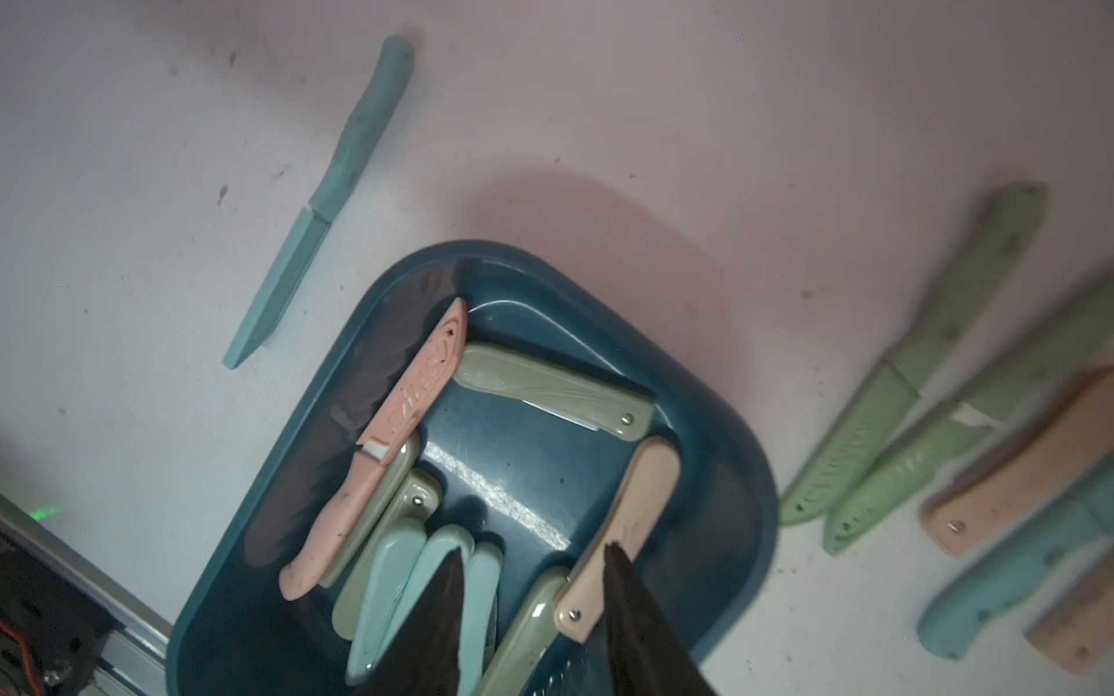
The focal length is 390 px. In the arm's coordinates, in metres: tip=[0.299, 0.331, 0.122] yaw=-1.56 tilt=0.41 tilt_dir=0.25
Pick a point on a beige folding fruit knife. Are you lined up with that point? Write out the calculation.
Beige folding fruit knife: at (638, 500)
Where the gripper would land: (565, 438)
Gap right in the picture ~ 0.036 m
Gap up in the picture ~ -0.022 m
Picture right, in the arm's axes = (cos(yaw), sin(yaw)) = (cos(-1.56), sin(-1.56)) = (0.011, -1.000)
Picture up, in the arm's axes = (-sin(yaw), cos(yaw)) = (1.000, 0.011)
Move = gap right * picture right + gap up * picture up = 0.036 * (0.011, -1.000) + (-0.022) * (1.000, 0.011) = (-0.022, -0.036) m
Goal = tip + move = (0.299, 0.331) + (-0.022, -0.036) = (0.277, 0.295) m
Distance to move = sqrt((-0.022)**2 + (-0.036)**2) = 0.042 m
Lined up (within 0.02 m)? 0.042 >= 0.02, so no
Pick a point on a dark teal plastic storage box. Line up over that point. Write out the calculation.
Dark teal plastic storage box: at (518, 464)
Where the gripper would land: (565, 438)
Gap right in the picture ~ -0.024 m
Gap up in the picture ~ -0.014 m
Picture right, in the arm's axes = (cos(yaw), sin(yaw)) = (cos(-1.56), sin(-1.56)) = (0.011, -1.000)
Picture up, in the arm's axes = (-sin(yaw), cos(yaw)) = (1.000, 0.011)
Move = gap right * picture right + gap up * picture up = -0.024 * (0.011, -1.000) + (-0.014) * (1.000, 0.011) = (-0.014, 0.024) m
Goal = tip + move = (0.299, 0.331) + (-0.014, 0.024) = (0.285, 0.355) m
Distance to move = sqrt((-0.014)**2 + 0.024**2) = 0.028 m
Lined up before moving (within 0.02 m)? 0.028 >= 0.02, so no
